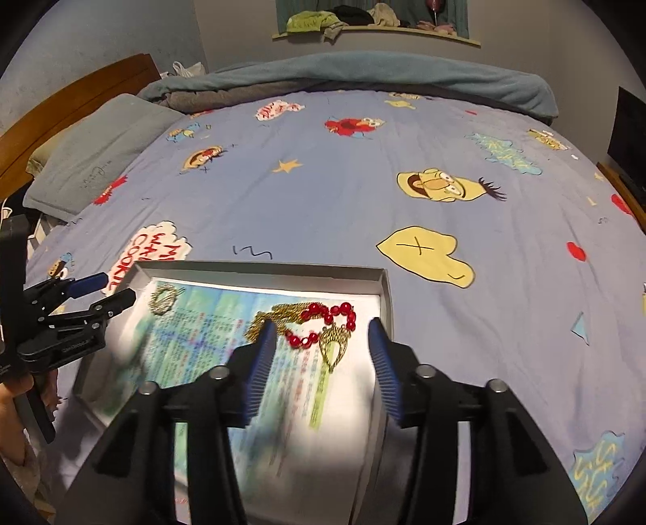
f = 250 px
[request] What's the range from the camera to the shallow grey box near (258, 268)?
A) 7.4 cm
B) 21.1 cm
C) 4.4 cm
D) 12.5 cm
[reply] B
[request] Which of the two, the spot at pixel (261, 110) or the round pearl hair clip near (163, 298), is further from the camera?
A) the spot at pixel (261, 110)
B) the round pearl hair clip near (163, 298)
[reply] A
[request] How far is the spot at pixel (300, 274) from where the picture was taken?
A) 6.7 cm
B) 20.6 cm
C) 11.7 cm
D) 36.1 cm
[reply] B
